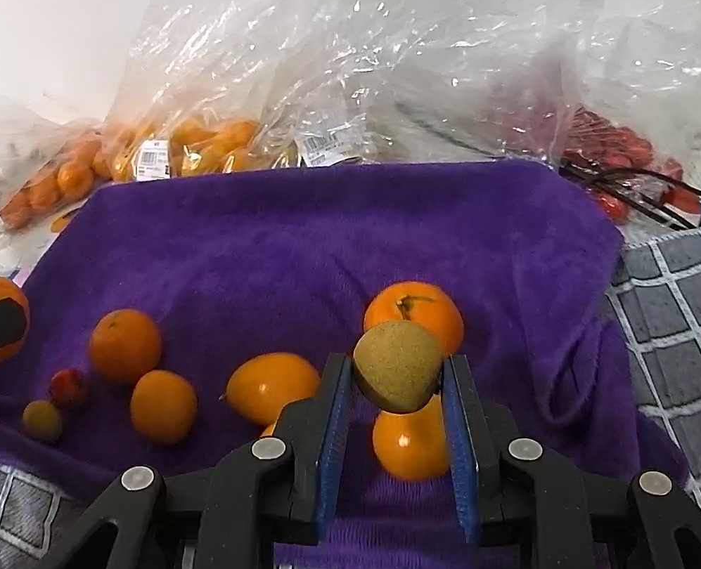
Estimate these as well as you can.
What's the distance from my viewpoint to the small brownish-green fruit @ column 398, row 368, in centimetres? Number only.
11.3
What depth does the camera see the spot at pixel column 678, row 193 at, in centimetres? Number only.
23.6
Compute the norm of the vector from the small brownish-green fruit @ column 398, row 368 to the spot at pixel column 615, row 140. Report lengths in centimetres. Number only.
25.8
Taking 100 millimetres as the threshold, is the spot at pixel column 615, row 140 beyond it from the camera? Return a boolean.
true
